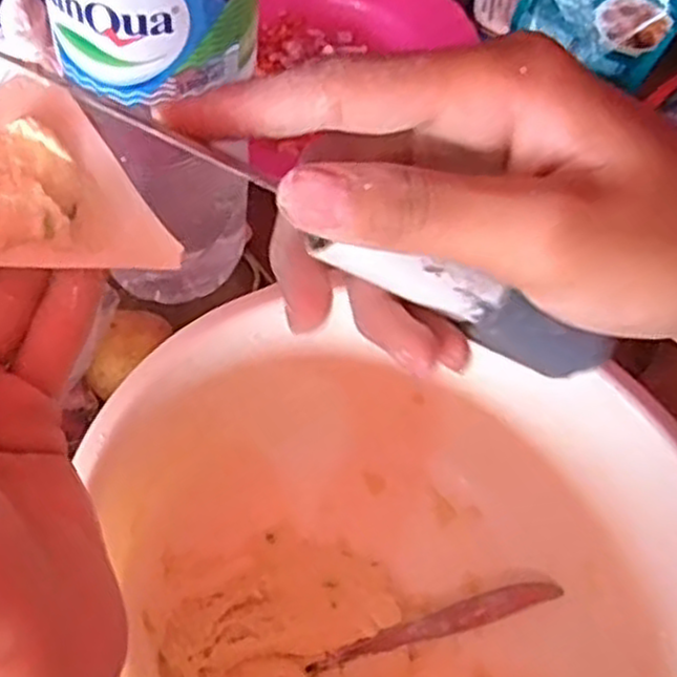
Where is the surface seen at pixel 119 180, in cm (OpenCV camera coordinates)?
(-5.8, -4.1, 19.9)

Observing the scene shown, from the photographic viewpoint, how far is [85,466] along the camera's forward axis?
0.29 meters

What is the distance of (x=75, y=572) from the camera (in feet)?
0.55

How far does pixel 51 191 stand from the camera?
0.19 m

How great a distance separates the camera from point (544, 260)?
186 mm

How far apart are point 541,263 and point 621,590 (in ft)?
0.70

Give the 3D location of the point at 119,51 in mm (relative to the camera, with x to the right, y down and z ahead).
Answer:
(-82, -105, 284)

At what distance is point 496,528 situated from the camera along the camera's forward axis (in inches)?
15.68

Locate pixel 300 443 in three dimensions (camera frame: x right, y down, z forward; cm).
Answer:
(-2.2, 5.3, 40.2)

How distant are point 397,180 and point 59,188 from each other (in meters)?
0.08

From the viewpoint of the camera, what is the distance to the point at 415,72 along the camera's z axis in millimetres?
189

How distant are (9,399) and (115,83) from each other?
0.15 metres

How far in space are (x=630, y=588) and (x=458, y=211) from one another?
224mm

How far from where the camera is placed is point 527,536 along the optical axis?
0.39 metres

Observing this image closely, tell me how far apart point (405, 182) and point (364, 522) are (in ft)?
0.78

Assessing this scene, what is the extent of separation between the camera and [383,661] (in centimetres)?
35.4

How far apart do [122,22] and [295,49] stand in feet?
0.95

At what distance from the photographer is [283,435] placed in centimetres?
39.8
